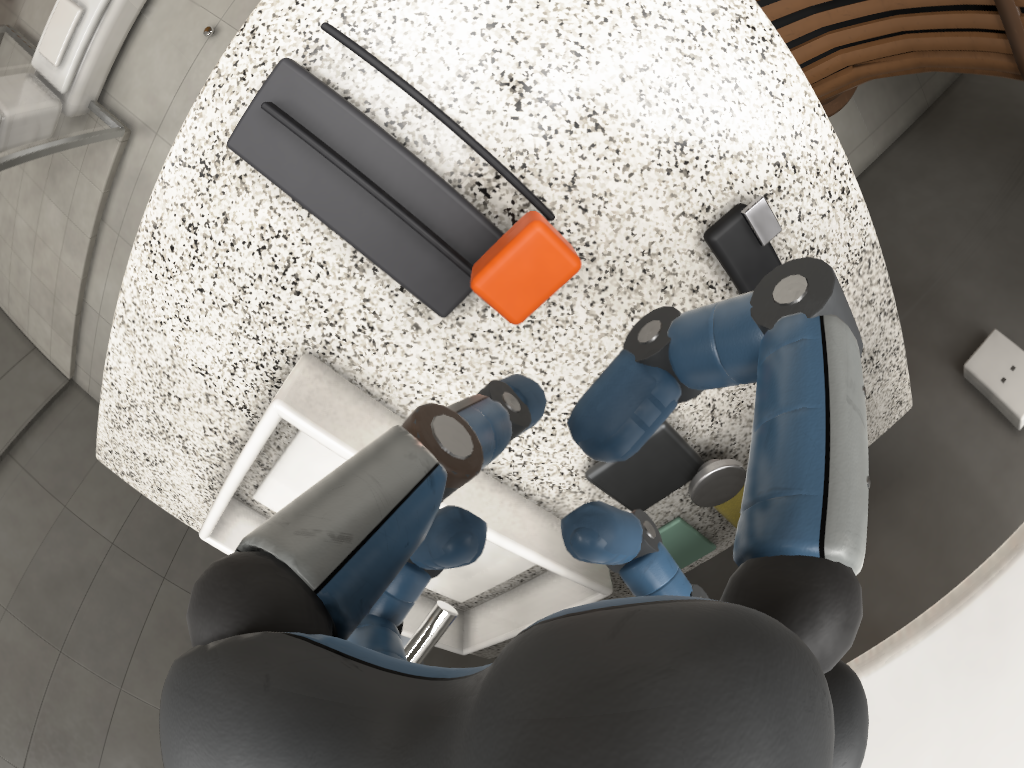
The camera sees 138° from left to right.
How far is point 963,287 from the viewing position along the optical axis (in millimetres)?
624

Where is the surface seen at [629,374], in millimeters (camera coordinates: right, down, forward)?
(30, -2, 107)

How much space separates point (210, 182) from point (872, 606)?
1184 millimetres

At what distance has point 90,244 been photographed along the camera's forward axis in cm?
104.6

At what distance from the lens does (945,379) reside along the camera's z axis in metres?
0.603

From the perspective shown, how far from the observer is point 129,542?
1.312 meters

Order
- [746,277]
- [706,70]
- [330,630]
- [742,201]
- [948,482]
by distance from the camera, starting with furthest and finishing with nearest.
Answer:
[948,482] > [746,277] > [742,201] > [706,70] > [330,630]

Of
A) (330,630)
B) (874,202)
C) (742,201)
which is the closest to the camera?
(330,630)

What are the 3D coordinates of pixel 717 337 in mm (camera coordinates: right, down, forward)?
(47, -11, 89)

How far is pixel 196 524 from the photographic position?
63.1 cm

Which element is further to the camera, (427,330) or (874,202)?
(874,202)

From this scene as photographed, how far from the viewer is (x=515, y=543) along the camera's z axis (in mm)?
497

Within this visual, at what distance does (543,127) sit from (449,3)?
0.144 metres

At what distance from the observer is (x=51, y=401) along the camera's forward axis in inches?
48.99

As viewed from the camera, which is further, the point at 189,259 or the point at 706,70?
the point at 189,259

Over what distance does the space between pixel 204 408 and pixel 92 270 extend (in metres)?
1.598

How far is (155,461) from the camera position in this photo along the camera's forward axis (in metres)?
0.537

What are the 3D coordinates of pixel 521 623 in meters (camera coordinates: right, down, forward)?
(0.016, 0.413, 0.657)

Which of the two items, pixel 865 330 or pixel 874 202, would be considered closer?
pixel 865 330

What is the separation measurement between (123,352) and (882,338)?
1.091m

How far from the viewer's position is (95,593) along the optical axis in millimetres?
1033

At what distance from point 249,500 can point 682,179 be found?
2.434 ft

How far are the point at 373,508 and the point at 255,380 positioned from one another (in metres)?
0.487
